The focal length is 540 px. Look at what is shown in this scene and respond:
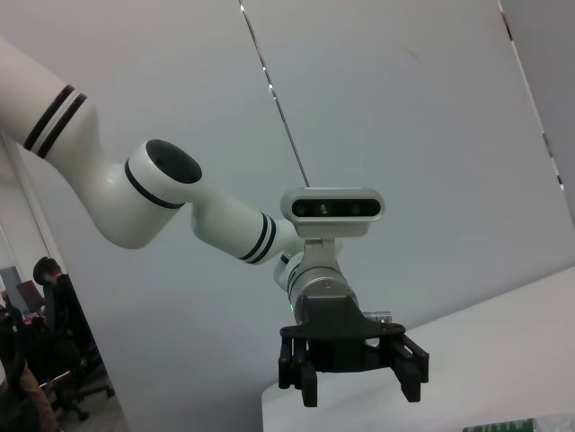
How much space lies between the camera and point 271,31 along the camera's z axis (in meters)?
0.874

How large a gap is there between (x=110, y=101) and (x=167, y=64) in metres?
0.107

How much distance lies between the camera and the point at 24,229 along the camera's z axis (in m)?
3.101

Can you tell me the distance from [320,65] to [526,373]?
54.3 centimetres

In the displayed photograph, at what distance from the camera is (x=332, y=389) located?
777 millimetres

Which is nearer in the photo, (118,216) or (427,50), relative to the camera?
(118,216)

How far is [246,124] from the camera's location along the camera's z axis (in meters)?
0.877

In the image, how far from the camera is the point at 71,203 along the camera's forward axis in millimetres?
868

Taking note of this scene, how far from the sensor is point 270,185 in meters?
0.884

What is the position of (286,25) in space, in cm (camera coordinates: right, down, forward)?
(-1.2, -30.6, 87.5)

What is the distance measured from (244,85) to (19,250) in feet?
8.839

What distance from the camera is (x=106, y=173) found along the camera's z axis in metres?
0.483

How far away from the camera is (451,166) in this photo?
0.906 meters

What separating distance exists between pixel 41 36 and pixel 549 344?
2.772 ft

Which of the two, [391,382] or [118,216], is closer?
[118,216]

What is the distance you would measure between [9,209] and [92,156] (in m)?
2.977

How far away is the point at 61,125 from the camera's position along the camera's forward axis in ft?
1.485

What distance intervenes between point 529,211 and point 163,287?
620mm

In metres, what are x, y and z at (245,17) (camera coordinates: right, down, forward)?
(-0.076, -0.317, 0.869)

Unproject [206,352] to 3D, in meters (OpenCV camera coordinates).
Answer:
(-0.144, 0.222, 0.898)

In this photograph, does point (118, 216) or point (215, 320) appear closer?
point (118, 216)
